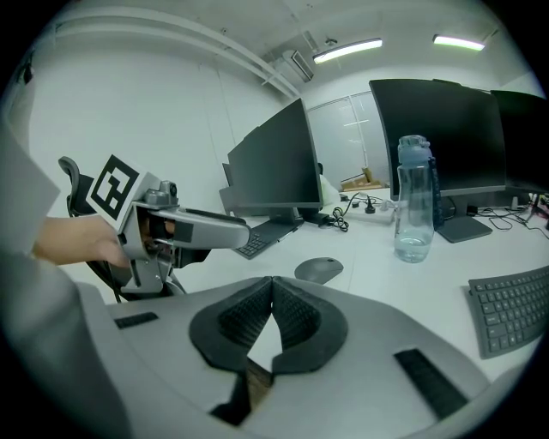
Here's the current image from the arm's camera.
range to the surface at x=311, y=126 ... 243.4 centimeters
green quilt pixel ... Not in frame
